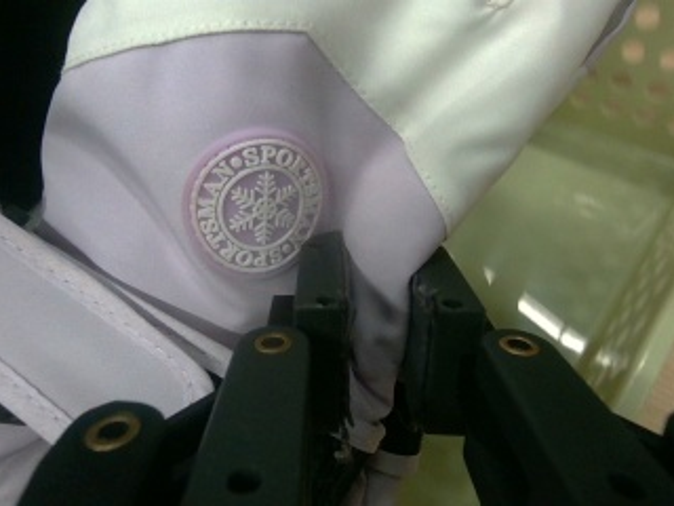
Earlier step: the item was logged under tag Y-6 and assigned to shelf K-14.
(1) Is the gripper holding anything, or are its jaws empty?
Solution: The gripper's jaws are closed on a piece of the pale fabric item.
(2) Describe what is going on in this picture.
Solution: A dark gripper with brass-coloured rings at its joints is pinching a pale lilac and whitish fabric item that has a round emblem on it. Behind it on the right is a pale yellow-green plastic container with holes in its side.
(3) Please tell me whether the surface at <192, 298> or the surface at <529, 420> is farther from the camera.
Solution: The surface at <192, 298>
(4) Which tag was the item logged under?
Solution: Tag Y-6
